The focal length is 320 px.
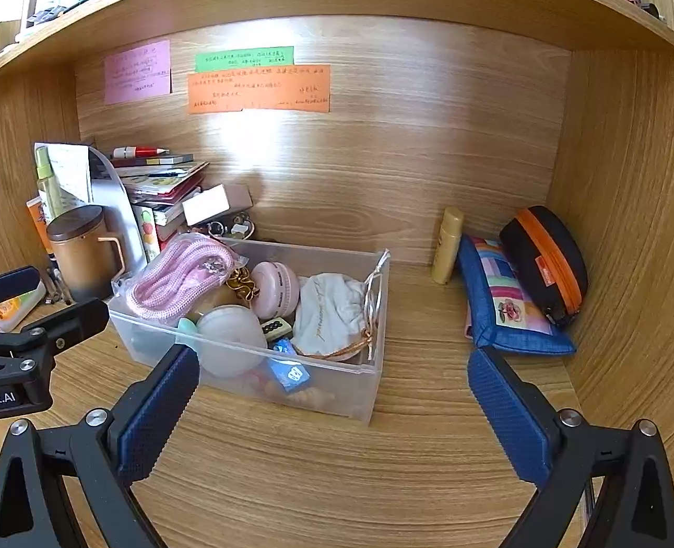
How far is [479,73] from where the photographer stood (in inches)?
12.54

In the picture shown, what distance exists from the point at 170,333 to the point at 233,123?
1.000 feet

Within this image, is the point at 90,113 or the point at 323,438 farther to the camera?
the point at 90,113

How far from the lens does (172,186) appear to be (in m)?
0.353

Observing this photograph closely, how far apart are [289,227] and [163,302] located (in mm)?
247

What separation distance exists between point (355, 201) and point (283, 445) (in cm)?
32.3

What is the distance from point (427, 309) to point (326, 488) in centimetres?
25.1

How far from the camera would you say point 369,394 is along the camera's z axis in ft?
0.756

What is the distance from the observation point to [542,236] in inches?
11.80

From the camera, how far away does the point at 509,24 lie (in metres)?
0.247

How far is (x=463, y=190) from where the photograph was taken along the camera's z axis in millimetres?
407

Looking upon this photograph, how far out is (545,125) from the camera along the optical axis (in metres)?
0.333

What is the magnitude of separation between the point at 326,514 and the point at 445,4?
1.559ft

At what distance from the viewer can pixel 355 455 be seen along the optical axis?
0.766ft

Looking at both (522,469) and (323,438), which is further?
(323,438)

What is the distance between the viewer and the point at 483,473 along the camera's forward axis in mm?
212

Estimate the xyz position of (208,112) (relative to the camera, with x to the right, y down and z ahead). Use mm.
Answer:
(-183, -229, 392)

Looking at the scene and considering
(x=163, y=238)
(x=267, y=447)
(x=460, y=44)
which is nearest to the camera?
(x=267, y=447)

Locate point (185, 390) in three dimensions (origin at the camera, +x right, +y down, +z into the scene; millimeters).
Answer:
(-49, 38, 92)

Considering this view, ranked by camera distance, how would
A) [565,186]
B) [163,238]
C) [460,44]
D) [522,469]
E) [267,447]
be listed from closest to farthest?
[522,469] < [267,447] < [460,44] < [565,186] < [163,238]

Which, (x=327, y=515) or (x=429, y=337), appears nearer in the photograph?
(x=327, y=515)

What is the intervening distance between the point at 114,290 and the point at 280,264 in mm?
245

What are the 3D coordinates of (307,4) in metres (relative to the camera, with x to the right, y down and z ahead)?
(-0.032, -0.300, 0.268)
